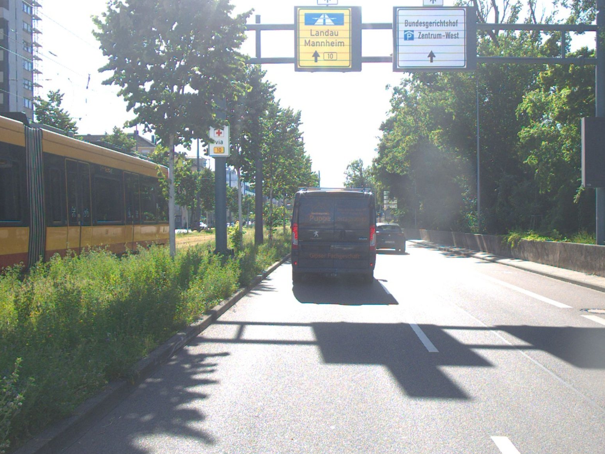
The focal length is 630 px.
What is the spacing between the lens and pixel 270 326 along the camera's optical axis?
906 centimetres

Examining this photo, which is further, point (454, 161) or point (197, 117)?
point (454, 161)

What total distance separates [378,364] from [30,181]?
32.7 ft

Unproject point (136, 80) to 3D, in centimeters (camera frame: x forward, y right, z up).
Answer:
(1268, -326, 274)

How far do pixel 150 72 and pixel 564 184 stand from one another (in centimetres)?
1756

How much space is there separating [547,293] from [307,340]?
746 cm

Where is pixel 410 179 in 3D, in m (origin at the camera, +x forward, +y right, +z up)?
(62.92, 10.77, 4.51)

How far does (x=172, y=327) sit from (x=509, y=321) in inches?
197

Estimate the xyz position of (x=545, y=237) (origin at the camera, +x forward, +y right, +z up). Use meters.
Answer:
(21.51, 8.42, -0.34)

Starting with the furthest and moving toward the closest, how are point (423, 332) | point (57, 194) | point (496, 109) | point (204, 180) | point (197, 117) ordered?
point (204, 180), point (496, 109), point (57, 194), point (197, 117), point (423, 332)

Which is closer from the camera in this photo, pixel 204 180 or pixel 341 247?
pixel 341 247

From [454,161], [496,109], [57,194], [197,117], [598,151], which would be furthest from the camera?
[454,161]

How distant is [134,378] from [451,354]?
3561 mm

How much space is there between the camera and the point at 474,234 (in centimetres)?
3237

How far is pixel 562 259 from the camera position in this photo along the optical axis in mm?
19796

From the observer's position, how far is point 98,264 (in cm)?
1375

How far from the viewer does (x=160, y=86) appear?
43.1ft

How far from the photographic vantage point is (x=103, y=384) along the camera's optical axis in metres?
4.58

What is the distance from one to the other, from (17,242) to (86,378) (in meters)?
8.92

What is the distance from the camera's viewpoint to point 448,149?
120ft

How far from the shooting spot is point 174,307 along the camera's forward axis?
8.44 m

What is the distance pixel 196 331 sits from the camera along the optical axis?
8186mm

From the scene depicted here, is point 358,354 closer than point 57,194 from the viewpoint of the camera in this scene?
Yes
